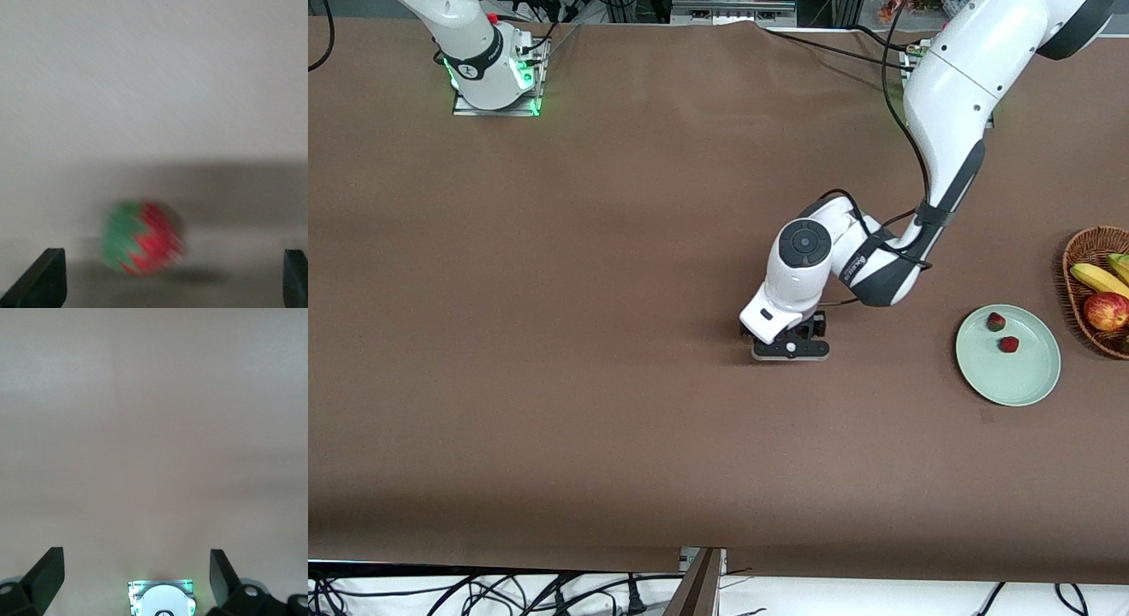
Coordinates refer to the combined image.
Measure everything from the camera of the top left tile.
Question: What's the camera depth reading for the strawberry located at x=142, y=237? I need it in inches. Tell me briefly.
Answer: 6.3 in.

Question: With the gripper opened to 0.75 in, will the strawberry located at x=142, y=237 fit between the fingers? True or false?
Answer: False

